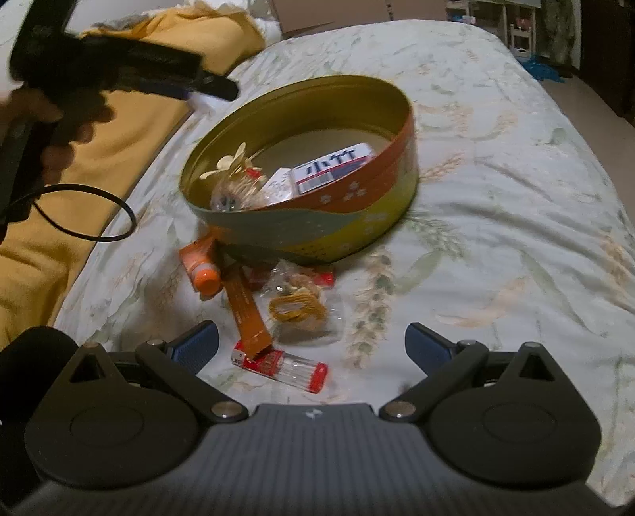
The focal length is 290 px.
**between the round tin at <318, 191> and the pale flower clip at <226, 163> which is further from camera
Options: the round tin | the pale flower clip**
the pale flower clip

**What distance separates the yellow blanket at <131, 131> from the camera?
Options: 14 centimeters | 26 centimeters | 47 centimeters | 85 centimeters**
47 centimeters

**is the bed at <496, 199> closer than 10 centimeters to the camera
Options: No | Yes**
No

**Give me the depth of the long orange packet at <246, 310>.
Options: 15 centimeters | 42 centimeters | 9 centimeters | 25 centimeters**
25 centimeters

